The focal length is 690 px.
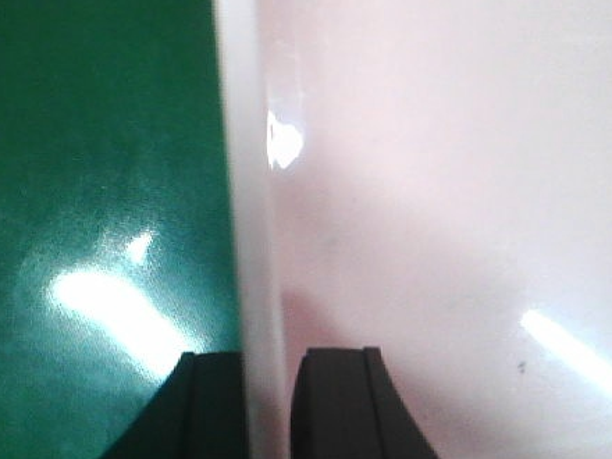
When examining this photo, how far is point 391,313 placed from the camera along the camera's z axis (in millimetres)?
205

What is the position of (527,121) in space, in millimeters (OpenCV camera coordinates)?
(63, -31, 199)

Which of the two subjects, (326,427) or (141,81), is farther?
(141,81)

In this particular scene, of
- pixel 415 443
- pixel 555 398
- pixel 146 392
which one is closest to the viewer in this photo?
pixel 415 443

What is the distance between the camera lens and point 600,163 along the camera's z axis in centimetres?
19.8

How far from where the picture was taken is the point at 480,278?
0.661 ft

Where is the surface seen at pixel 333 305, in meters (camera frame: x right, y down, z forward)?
(0.008, 0.023, 0.207)

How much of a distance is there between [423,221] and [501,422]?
61 millimetres

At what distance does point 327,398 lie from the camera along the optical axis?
9.3 cm

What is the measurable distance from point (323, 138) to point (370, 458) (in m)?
0.139

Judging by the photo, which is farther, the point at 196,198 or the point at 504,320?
the point at 196,198

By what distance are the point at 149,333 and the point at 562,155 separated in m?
0.177

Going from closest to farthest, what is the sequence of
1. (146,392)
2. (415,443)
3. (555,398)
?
(415,443) → (555,398) → (146,392)

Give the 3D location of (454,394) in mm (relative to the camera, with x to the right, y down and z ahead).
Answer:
(43, 48, 202)

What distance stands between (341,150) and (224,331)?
0.115m

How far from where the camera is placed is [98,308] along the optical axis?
0.287 m

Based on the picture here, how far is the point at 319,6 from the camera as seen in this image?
207 mm

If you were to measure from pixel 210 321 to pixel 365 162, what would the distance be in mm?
117

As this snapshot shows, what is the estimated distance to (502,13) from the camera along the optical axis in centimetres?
19.9

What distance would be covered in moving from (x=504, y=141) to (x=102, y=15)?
0.192 meters

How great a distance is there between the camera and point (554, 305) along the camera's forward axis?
0.199 metres

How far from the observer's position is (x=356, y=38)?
206 mm

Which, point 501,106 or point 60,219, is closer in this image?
point 501,106
